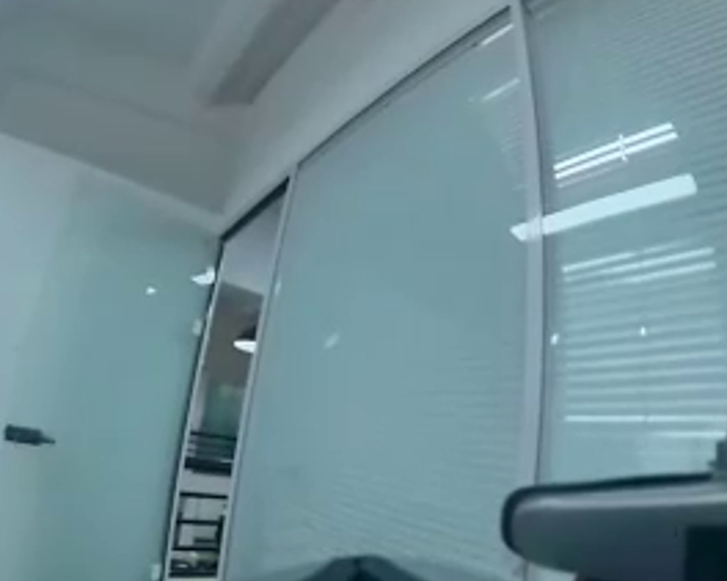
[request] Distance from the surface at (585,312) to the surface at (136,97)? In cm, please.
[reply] Estimated: 281.8 cm.
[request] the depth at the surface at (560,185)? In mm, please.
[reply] That's 755 mm.
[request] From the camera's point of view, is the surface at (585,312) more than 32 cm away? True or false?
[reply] true
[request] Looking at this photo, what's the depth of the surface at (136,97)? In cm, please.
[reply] It's about 239.1 cm away.
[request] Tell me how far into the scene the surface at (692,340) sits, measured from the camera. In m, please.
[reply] Close to 0.504 m.
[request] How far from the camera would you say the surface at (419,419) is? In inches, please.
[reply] That's 32.1 in.
